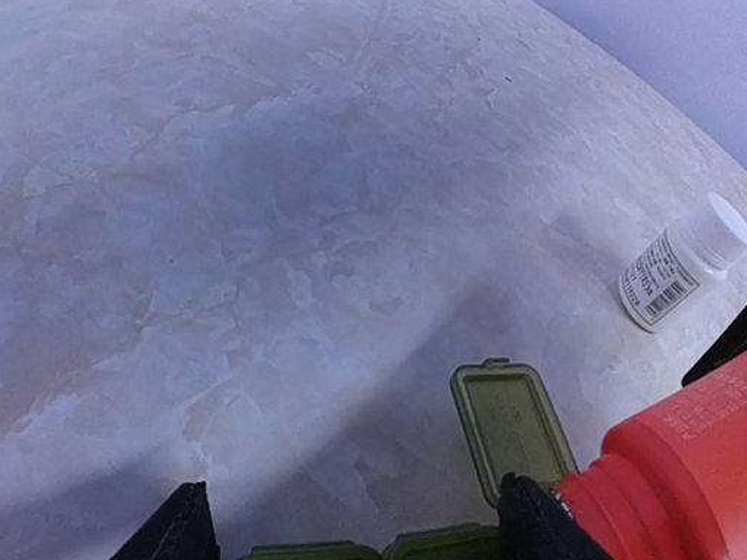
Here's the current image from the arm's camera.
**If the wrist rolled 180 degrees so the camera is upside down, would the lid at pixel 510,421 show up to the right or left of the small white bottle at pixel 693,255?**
right

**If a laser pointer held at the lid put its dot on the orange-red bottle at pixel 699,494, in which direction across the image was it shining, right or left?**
right

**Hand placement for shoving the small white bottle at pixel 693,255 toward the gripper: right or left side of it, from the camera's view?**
right

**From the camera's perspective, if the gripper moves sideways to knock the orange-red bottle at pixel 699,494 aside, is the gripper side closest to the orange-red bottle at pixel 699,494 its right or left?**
right

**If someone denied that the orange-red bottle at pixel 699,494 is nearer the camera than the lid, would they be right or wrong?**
wrong

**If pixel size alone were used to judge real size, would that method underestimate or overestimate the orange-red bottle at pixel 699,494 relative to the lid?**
overestimate

